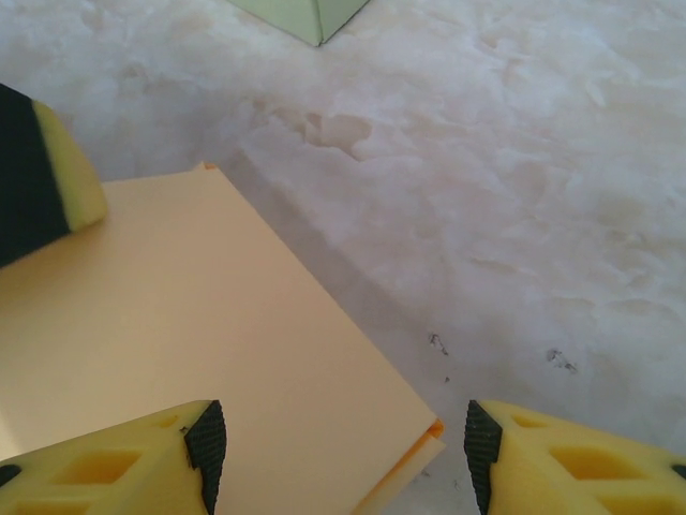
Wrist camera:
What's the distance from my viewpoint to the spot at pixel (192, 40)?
0.278 m

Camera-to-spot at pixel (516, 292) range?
0.196 m

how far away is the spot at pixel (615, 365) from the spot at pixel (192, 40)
0.307 m

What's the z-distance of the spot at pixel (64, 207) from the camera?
0.111 m

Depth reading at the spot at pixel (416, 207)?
0.217 m

